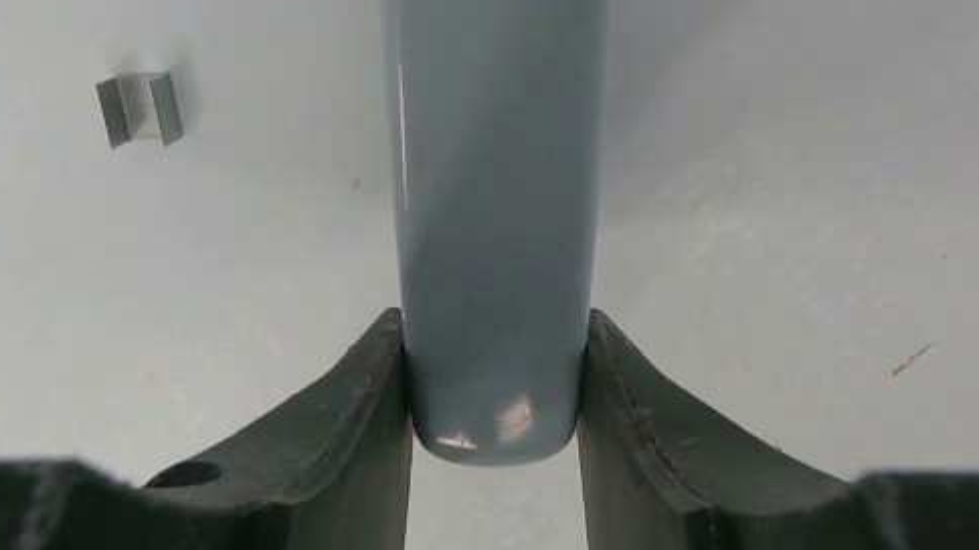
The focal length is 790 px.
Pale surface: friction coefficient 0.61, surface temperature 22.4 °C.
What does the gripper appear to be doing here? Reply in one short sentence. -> It appears to be gripping a smooth grey object with rounded corners above a pale surface.
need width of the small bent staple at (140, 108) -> 0.6 inches
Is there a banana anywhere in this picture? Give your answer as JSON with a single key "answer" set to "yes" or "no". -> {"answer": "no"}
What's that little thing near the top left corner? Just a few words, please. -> A small U-shaped metal piece, like a staple
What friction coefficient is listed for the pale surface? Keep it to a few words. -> A coefficient of 0.61
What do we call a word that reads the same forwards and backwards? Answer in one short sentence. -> A word that reads the same in both directions is called a palindrome.
